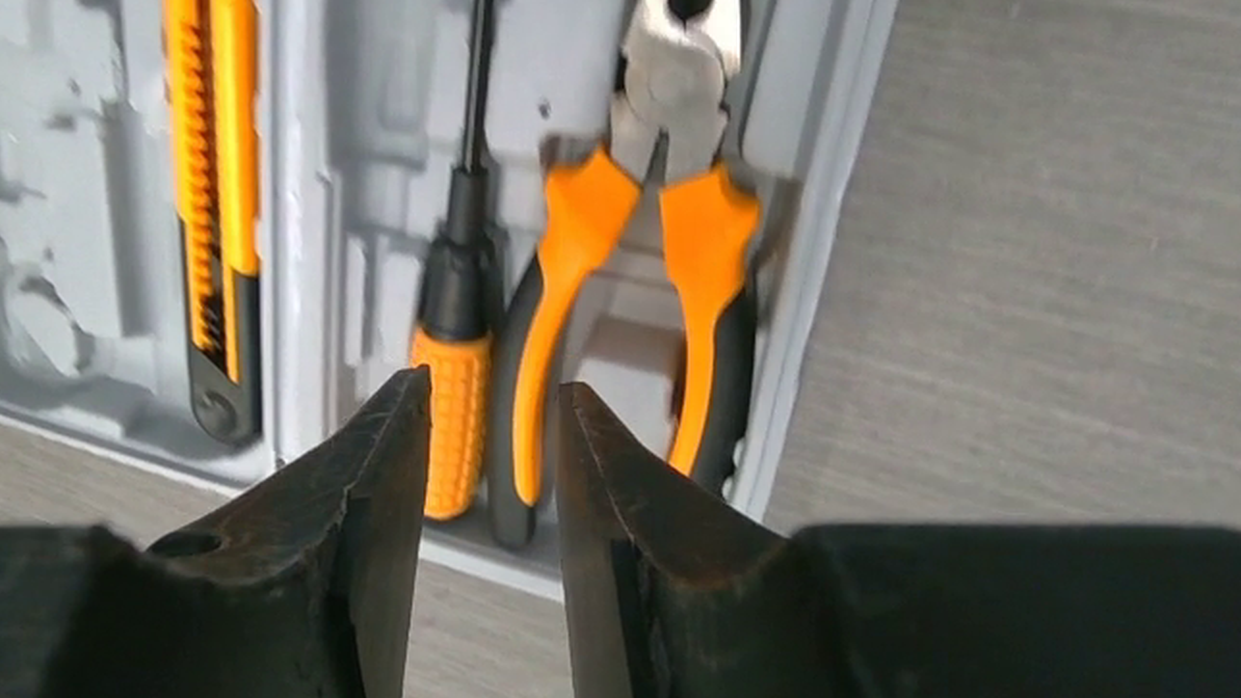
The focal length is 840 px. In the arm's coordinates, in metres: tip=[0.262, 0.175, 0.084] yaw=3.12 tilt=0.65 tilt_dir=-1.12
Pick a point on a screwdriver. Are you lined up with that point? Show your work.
Screwdriver: pixel (451, 305)
Spot straight below the gripper: (562, 312)
Error right in the picture ≈ -0.028 m
Error up in the picture ≈ -0.001 m
Picture right, in the arm's axes = (cos(yaw), sin(yaw)) = (cos(3.12), sin(3.12)) = (-1.000, 0.022)
Picture up, in the arm's axes = (-sin(yaw), cos(yaw)) = (-0.022, -1.000)
Move = error right × picture right + error up × picture up = -0.028 × (-1.000, 0.022) + (-0.001) × (-0.022, -1.000) = (0.028, 0.000) m
Goal = tip + move = (0.262, 0.175) + (0.028, 0.000) = (0.290, 0.175) m
Distance to move = √(0.028² + 0.000²) = 0.028 m
Lined up (within 0.02 m)? 0.028 ≥ 0.02, so no
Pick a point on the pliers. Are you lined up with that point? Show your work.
Pliers: pixel (667, 143)
Spot straight below the gripper: (562, 312)
Error right in the picture ≈ 0.021 m
Error up in the picture ≈ 0.039 m
Picture right, in the arm's axes = (cos(yaw), sin(yaw)) = (cos(3.12), sin(3.12)) = (-1.000, 0.022)
Picture up, in the arm's axes = (-sin(yaw), cos(yaw)) = (-0.022, -1.000)
Move = error right × picture right + error up × picture up = 0.021 × (-1.000, 0.022) + 0.039 × (-0.022, -1.000) = (-0.022, -0.039) m
Goal = tip + move = (0.262, 0.175) + (-0.022, -0.039) = (0.240, 0.136) m
Distance to move = √((-0.022)² + (-0.039)²) = 0.045 m
Lined up (within 0.02 m)? 0.045 ≥ 0.02, so no
